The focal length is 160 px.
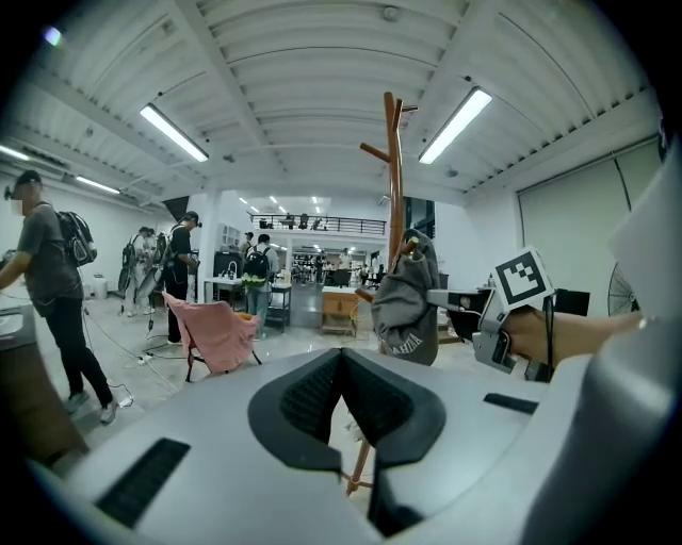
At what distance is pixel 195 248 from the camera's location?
3155mm

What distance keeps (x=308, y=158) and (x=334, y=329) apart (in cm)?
322.9

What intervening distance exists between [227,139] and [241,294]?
9.737 feet

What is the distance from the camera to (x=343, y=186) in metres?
3.20

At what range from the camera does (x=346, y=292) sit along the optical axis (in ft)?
8.99

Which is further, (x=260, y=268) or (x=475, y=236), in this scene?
(x=475, y=236)

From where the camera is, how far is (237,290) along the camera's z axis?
2.92 m

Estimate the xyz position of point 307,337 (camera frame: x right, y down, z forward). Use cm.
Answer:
(-58.2, 118.2, 267.7)

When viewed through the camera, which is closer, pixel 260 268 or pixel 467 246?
pixel 260 268

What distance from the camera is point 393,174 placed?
38.1cm

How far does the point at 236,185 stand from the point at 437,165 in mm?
4183

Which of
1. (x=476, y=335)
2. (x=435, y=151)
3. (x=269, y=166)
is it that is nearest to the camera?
(x=476, y=335)

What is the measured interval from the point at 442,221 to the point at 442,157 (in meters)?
2.26

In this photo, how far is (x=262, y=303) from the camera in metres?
2.36

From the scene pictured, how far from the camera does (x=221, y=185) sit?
2950 millimetres

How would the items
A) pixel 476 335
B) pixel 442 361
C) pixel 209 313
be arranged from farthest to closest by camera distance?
pixel 442 361 > pixel 209 313 > pixel 476 335

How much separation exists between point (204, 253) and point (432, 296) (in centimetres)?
418.1

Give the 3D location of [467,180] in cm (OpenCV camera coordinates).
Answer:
(268.2, -192.4, 262.4)

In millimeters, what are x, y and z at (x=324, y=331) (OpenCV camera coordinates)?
(-315, 1189, 3022)

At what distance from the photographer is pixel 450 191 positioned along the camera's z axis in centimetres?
315.9

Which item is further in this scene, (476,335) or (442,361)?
(442,361)

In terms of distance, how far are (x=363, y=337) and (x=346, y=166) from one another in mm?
3302

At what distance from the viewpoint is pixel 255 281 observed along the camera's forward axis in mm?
2186
